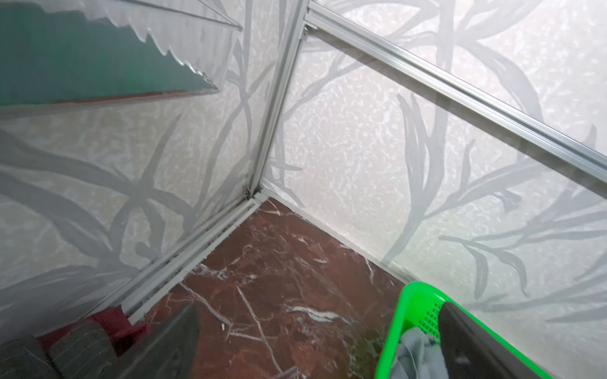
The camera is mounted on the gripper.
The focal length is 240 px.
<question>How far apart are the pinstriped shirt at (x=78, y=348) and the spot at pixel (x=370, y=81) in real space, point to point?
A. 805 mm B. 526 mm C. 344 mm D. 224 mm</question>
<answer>B. 526 mm</answer>
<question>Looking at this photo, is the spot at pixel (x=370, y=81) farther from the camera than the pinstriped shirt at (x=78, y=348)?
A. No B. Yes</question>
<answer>B. Yes</answer>
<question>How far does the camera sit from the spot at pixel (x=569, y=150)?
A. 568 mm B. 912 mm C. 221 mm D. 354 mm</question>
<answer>D. 354 mm</answer>
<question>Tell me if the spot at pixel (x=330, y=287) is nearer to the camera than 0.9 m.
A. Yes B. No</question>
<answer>A. Yes</answer>
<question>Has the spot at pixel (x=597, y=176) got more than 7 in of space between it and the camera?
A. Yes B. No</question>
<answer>A. Yes</answer>
